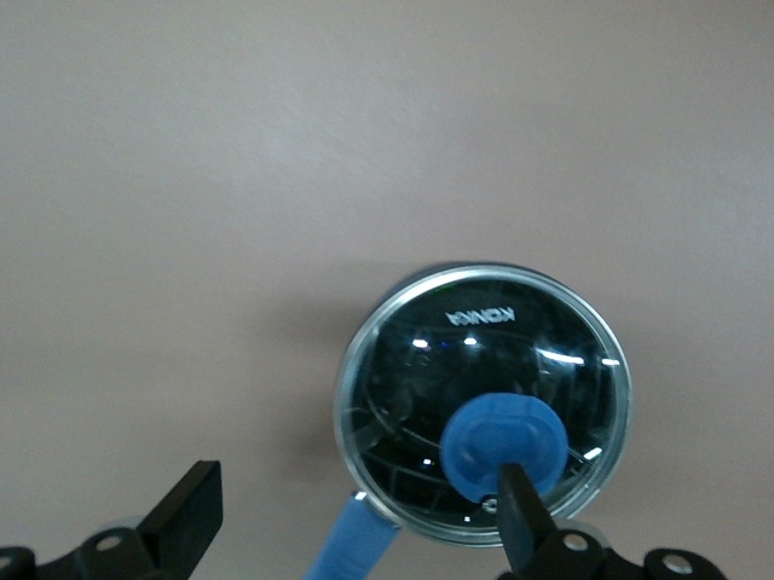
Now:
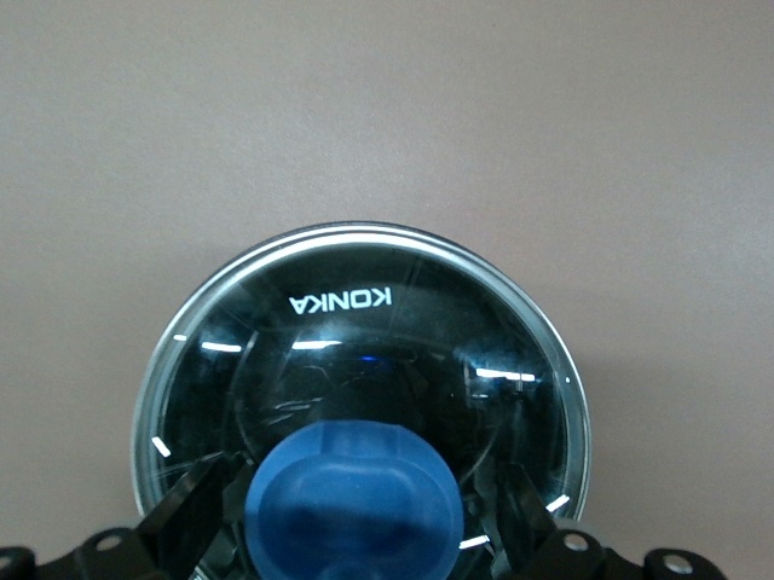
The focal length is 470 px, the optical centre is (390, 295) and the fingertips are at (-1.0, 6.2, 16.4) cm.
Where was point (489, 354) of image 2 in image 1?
[573, 351]
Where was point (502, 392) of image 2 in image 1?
[580, 374]
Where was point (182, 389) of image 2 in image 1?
[373, 370]
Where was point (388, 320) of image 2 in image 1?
[512, 330]
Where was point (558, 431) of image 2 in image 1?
[611, 397]
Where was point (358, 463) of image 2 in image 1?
[508, 418]
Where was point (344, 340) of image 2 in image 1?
[483, 341]
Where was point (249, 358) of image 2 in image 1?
[417, 348]
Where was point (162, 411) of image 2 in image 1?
[360, 383]
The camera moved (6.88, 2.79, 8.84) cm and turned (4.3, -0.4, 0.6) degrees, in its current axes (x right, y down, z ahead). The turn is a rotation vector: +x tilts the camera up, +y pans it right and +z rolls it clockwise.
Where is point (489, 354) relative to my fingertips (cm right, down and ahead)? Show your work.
Same point in image 1: (573, 351)
Lens distortion: small
With the camera's turn undone = (573, 351) rotated by (-4.3, 0.4, -0.6) degrees = (580, 385)
Parallax in x = 580 − 489 = 91 px
Pixels from centre = 580 − 390 = 190 px
Depth = (focal length × move right − pixels from centre × move ahead) / parallax = (470 × 6.88 − 190 × 8.84) / 91 = (3233.6 − 1679.6) / 91 = 1554 / 91 = 17.1 cm
Right of the camera = (x − centre x) × depth / focal length = (489 − 390) × 17.1 / 470 = 3.6 cm
Down from the camera = (y − centre y) × depth / focal length = (354 − 295) × 17.1 / 470 = 2.1 cm
Offset = (right, down, depth) − fingertips = (3.6, 2.1, 17.1) − (-1.0, 6.2, 16.4) = (4.6, -4.1, 0.7) cm
Between the fingers? no
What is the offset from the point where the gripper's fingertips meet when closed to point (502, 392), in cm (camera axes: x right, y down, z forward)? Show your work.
Same point in image 1: (580, 374)
Lens distortion: small
With the camera's turn undone = (580, 374) rotated by (-4.3, 0.4, -0.6) degrees = (588, 409)
Parallax in x = 588 − 502 = 86 px
Pixels from centre = 588 − 390 = 198 px
Depth = (focal length × move right − pixels from centre × move ahead) / parallax = (470 × 6.88 − 198 × 8.84) / 86 = (3233.6 − 1750.32) / 86 = 1483.28 / 86 = 17.2 cm
Right of the camera = (x − centre x) × depth / focal length = (502 − 390) × 17.2 / 470 = 4.1 cm
Down from the camera = (y − centre y) × depth / focal length = (392 − 295) × 17.2 / 470 = 3.5 cm
Offset = (right, down, depth) − fingertips = (4.1, 3.5, 17.2) − (-1.0, 6.2, 16.4) = (5.1, -2.7, 0.8) cm
Between the fingers? no
